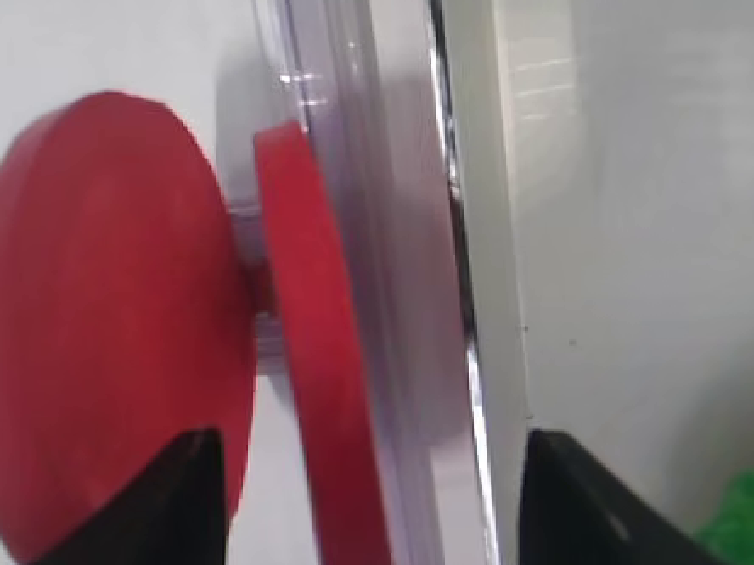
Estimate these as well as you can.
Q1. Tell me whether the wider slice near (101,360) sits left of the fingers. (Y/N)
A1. Y

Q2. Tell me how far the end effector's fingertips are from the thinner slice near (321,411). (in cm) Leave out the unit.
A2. 2.8

